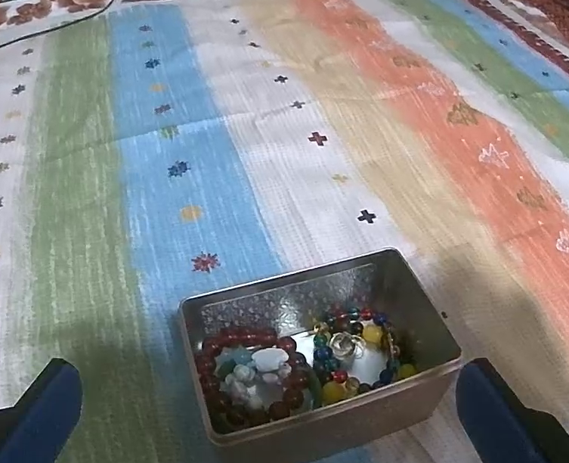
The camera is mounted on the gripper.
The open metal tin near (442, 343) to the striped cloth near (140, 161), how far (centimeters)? Approximately 33 cm.
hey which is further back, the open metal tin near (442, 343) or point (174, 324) Point (174, 324) sits farther back.
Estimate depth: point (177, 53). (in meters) Approximately 0.60 m.
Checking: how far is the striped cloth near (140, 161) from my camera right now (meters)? 0.44 m.
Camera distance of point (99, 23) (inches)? Looks like 26 in.
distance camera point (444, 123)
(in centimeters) About 51 cm.
